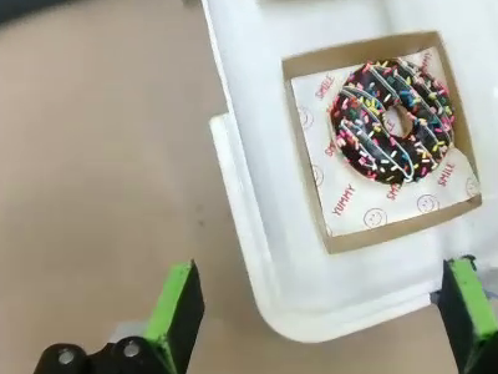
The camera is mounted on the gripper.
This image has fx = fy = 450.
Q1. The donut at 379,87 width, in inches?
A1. Something like 3.5 in.

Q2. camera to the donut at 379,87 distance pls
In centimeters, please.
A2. Roughly 31.3 cm from the viewpoint.

